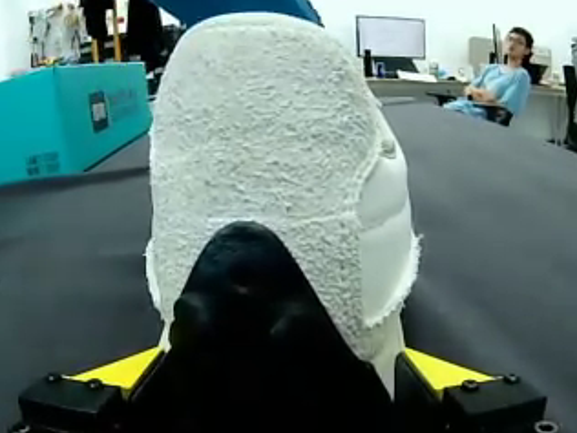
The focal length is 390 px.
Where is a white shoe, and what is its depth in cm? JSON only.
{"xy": [271, 134], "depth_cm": 7.8}
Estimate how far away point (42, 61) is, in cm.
288.7
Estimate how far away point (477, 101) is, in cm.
212.3
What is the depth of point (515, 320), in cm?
14.5
